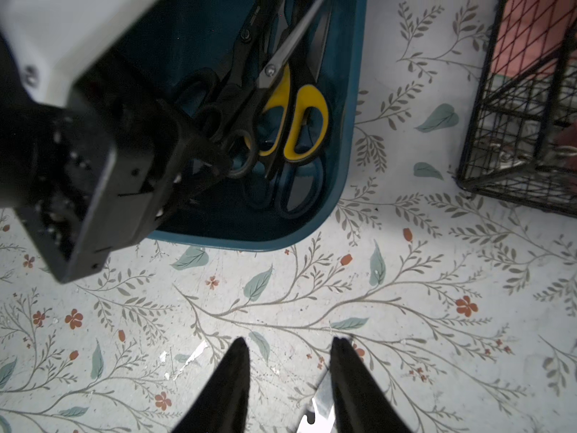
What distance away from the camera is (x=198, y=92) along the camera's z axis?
7.71 inches

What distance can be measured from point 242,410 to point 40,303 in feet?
0.836

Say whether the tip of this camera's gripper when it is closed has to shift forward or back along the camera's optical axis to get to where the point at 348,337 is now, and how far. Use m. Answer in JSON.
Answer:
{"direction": "forward", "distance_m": 0.097}

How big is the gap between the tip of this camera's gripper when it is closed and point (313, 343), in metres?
0.111

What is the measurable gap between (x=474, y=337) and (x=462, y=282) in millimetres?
39

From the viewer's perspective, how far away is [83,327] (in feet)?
0.728

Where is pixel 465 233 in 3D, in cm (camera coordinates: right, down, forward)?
(13.6, 1.2, 18.3)

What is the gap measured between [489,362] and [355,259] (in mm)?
119

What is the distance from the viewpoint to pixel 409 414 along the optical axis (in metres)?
0.185

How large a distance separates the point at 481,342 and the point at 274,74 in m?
0.235

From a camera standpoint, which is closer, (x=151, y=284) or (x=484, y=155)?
(x=484, y=155)

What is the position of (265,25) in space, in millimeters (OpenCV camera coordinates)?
(-17, -133, 180)

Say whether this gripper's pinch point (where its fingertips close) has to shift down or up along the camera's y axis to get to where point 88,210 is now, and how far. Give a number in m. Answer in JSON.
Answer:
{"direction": "up", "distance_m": 0.051}

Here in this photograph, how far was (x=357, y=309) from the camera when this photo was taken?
0.631 feet

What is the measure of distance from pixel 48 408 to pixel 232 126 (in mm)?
285

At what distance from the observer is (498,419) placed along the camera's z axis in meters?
0.177

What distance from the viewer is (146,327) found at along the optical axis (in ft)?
0.703

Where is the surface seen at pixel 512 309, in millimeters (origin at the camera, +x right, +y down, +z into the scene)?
(166, 64, 177)

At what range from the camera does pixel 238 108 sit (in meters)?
0.164

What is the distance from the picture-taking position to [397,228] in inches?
7.48

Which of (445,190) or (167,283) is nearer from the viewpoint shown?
(445,190)

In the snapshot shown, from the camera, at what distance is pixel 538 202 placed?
172 millimetres

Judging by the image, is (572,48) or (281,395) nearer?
(572,48)

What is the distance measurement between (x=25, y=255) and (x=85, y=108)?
24.3cm

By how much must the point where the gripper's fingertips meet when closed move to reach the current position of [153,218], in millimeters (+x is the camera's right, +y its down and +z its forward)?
(-61, -48, 10)
